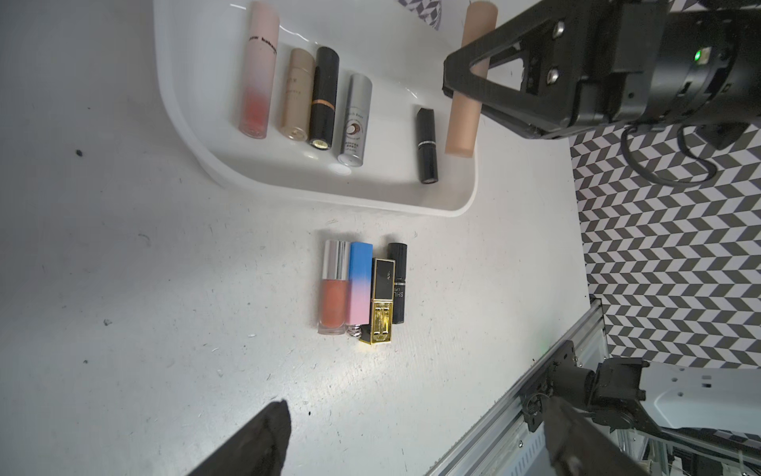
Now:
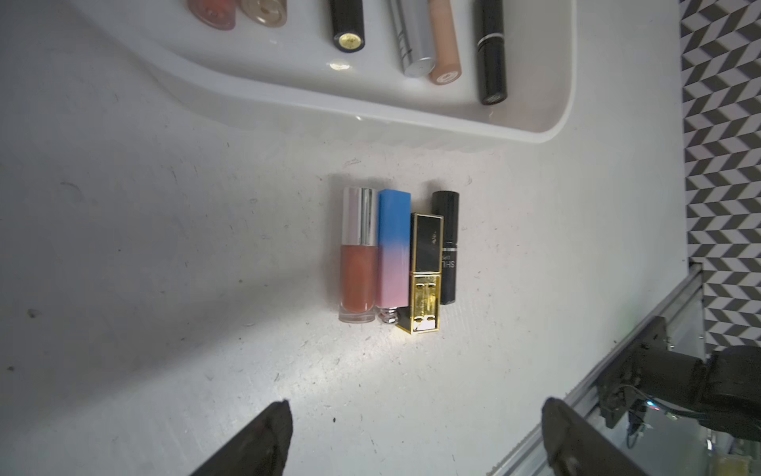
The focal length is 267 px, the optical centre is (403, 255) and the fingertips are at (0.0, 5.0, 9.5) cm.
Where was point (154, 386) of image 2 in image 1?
[181, 379]
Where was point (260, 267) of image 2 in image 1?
[263, 294]
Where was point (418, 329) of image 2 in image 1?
[376, 341]
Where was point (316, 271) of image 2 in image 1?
[303, 297]
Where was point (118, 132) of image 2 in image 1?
[178, 202]
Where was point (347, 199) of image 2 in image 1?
[328, 248]
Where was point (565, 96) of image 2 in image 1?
[472, 186]
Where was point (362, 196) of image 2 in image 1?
[339, 246]
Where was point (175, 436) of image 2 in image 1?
[192, 418]
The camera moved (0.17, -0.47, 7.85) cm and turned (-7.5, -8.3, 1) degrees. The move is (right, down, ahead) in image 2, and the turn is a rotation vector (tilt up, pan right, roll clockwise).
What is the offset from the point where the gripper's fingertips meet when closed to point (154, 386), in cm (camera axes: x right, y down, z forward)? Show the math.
Same point in image 1: (181, 379)
Lens distortion: small
With the camera's turn undone = (181, 379) rotated by (7.5, 8.3, -1) degrees = (250, 332)
Parallax in x = 250 - 154 = 96 px
Pixels from centre = 250 - 403 = -153 px
Depth = (focal length · move right - pixels from centre · move ahead) / parallax = (267 · 0.17 - (-153) · 7.85) / 96 = (45.39 - (-1201.05)) / 96 = 1246.44 / 96 = 13.0 cm
Right of the camera ≈ -12.2 cm
Down from the camera ≈ 6.0 cm
Offset = (right, down, depth) - fingertips = (-12.2, 6.0, 13.0) - (0.0, 5.0, 9.5) = (-12.2, 1.0, 3.5) cm
Would closing now pinch that exact spot? no
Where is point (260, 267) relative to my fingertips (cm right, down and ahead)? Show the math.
Same point in image 1: (263, 294)
Lens distortion: small
With the camera's turn undone = (263, 294) rotated by (7.5, 8.3, -1) degrees = (311, 259)
Parallax in x = 311 - 260 = 51 px
Pixels from centre = 311 - 403 = -92 px
Depth = (focal length · move right - pixels from centre · move ahead) / parallax = (267 · 0.17 - (-92) · 7.85) / 51 = (45.39 - (-722.2)) / 51 = 767.59 / 51 = 15.1 cm
Right of the camera = (x - centre x) · depth / focal length = (260 - 403) · 15.1 / 267 = -8.1 cm
Down from the camera = (y - centre y) · depth / focal length = (267 - 255) · 15.1 / 267 = 0.7 cm
Offset = (right, down, depth) - fingertips = (-8.1, 0.7, 15.1) - (0.0, 5.0, 9.5) = (-8.1, -4.3, 5.6) cm
Would closing now pinch that exact spot? no
